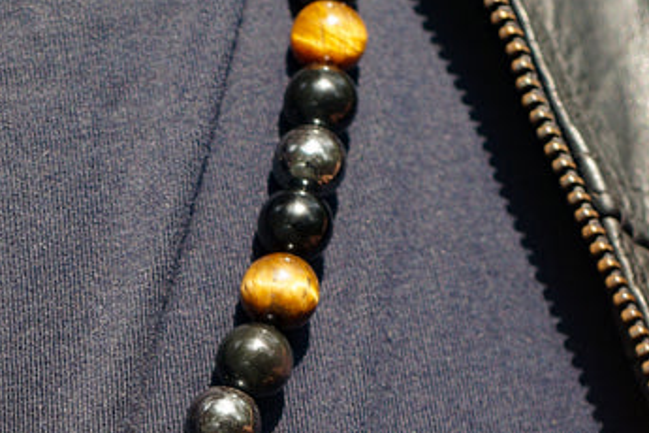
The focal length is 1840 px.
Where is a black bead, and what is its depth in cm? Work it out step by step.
Location: (254, 360)
Edges: (215, 356), (290, 362)
Size in pixels = √((290 - 215)² + (362 - 356)²) = 75 px
Actual size ≈ 1.0 cm
Depth = focal length · actual size / size in pixels = 1840 · 1.0 / 75 = 24.5 cm
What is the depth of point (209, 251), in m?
0.256
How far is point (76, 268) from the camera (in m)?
0.247
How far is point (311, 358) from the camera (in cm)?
25.3
